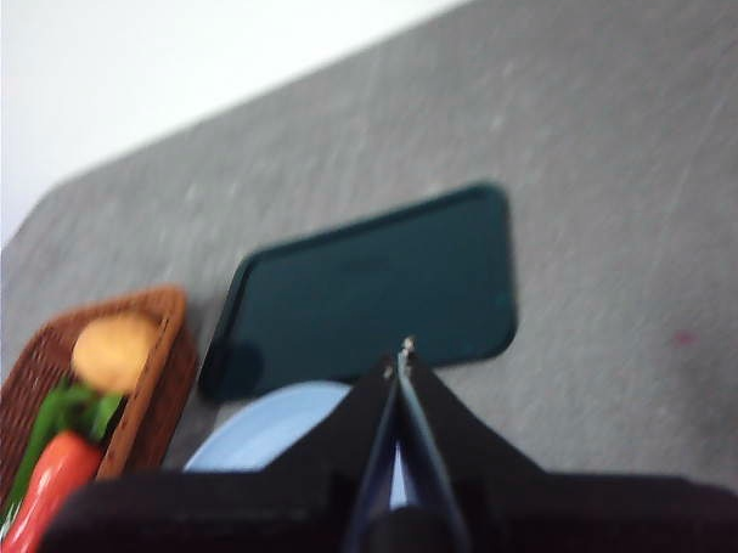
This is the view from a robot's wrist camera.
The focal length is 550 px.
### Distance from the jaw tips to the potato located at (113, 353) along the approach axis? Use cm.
26.7

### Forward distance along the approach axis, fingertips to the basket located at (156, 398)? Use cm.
24.0

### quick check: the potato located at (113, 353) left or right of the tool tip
left

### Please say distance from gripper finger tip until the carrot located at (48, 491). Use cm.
38.9

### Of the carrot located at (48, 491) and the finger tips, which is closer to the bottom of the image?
the carrot located at (48, 491)

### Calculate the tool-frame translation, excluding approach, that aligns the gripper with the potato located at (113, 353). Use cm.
left by 22.1 and down by 15.0

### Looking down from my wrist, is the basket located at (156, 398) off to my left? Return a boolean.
true

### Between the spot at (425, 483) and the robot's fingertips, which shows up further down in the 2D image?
the spot at (425, 483)

